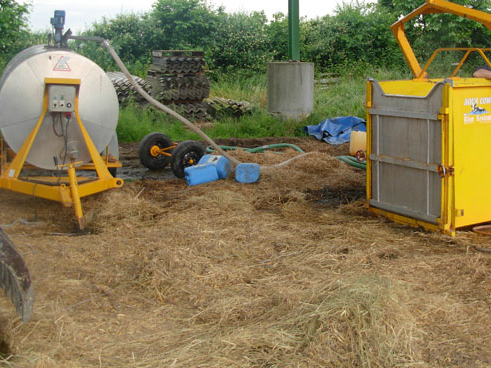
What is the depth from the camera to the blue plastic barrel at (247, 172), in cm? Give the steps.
Edge pixels: (234, 173), (260, 173)
True span parallel to the image plane ≈ 37.3 cm
Span in pixels = 260 − 234 = 26 px
Focal length ≈ 630 px
Distance = focal length × true span ÷ span in pixels = 630 × 37.3 ÷ 26 = 903.8 cm
